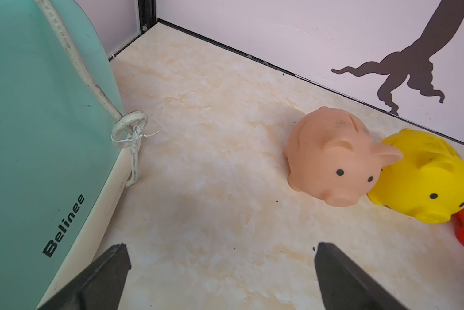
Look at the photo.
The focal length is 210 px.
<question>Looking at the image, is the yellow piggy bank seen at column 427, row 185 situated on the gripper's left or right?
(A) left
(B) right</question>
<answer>B</answer>
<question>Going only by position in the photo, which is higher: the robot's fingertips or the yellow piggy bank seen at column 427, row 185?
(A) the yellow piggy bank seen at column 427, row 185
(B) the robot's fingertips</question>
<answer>A</answer>
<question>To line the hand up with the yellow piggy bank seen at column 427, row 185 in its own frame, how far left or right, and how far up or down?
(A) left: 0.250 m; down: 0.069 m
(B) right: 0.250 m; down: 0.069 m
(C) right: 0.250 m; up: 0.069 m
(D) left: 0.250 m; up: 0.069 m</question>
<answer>B</answer>
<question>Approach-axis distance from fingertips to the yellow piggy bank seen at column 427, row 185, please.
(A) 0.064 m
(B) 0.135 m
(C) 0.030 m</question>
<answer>B</answer>
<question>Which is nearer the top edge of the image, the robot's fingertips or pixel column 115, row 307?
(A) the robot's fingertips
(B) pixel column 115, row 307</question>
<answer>A</answer>
